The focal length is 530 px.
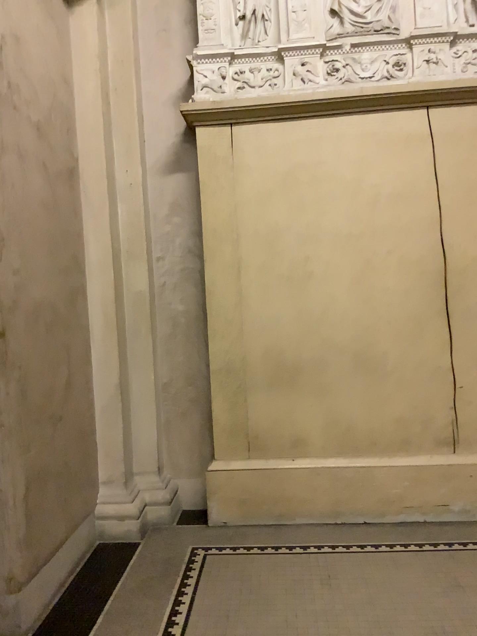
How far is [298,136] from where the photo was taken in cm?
331

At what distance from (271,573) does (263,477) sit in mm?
684

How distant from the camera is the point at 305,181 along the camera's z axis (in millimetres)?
3318

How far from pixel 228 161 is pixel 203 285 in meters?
0.80

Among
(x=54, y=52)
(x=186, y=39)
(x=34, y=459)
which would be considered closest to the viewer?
(x=34, y=459)

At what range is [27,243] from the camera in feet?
8.23

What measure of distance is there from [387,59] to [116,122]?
175cm

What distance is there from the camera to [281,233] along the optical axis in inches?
131

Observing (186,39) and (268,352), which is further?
(186,39)

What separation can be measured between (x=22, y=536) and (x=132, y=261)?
1751 millimetres

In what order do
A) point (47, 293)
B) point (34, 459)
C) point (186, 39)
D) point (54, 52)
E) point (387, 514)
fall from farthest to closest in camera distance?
point (186, 39) → point (387, 514) → point (54, 52) → point (47, 293) → point (34, 459)

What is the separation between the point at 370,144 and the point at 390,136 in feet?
0.42

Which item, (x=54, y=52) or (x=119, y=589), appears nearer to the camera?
(x=119, y=589)

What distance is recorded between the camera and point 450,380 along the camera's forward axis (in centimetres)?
329

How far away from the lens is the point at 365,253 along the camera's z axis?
330 centimetres

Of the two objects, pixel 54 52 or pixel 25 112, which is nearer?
pixel 25 112

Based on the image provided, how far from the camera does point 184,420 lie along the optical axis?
3.65 m

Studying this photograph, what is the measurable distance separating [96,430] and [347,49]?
285 centimetres

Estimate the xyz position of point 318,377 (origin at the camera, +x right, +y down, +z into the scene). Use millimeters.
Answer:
(510, 421, 3350)

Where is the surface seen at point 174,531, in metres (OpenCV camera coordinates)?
(-0.39, 1.36, 3.27)

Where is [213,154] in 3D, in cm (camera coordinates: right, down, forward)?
(-15, -99, 334)

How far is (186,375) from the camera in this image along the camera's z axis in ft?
12.0

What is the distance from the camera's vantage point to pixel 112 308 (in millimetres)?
3389
